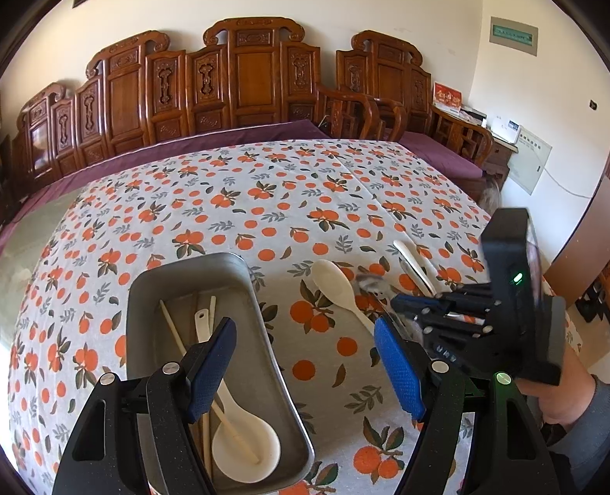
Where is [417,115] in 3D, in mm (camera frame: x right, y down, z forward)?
(743, -886, 1284)

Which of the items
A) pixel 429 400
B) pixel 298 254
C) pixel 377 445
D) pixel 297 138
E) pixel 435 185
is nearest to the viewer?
pixel 429 400

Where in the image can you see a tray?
(266, 345)

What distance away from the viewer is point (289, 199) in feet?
1.306

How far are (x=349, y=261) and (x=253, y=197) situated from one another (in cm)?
20.3

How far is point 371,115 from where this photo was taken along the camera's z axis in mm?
701

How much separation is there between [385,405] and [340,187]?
36.9cm

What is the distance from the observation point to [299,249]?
1.023 feet

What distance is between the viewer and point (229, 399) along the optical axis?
6.20 inches

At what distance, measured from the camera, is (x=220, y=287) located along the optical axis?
0.251 m

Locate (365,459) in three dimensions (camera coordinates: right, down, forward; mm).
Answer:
(51, 177, 136)

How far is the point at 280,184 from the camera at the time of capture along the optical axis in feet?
1.423

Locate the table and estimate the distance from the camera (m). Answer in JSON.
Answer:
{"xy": [268, 213], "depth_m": 0.364}

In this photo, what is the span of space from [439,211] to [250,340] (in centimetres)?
41.2

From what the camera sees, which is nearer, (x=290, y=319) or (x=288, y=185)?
(x=290, y=319)

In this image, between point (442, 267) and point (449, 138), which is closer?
point (442, 267)

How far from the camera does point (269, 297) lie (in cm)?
25.5

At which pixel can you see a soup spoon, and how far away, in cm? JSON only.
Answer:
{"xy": [245, 449], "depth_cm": 13.0}

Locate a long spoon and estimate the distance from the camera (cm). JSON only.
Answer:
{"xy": [338, 286], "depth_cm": 26.7}

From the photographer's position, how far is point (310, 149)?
22.82 inches

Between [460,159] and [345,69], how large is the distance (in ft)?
2.628
